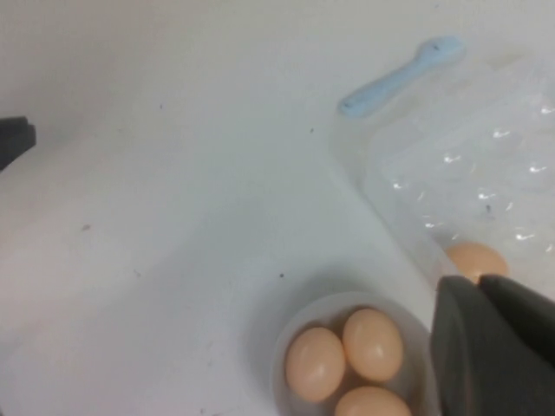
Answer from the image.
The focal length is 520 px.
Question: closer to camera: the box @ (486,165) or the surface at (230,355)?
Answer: The surface at (230,355).

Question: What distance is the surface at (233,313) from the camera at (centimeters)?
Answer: Around 45.0 cm.

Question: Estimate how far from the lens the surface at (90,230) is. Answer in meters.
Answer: Around 0.516 m.

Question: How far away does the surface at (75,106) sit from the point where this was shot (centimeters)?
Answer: Around 61.5 cm.

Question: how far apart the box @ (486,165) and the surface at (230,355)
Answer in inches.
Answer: Around 11.6 in.

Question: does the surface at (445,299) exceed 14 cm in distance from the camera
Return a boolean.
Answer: False

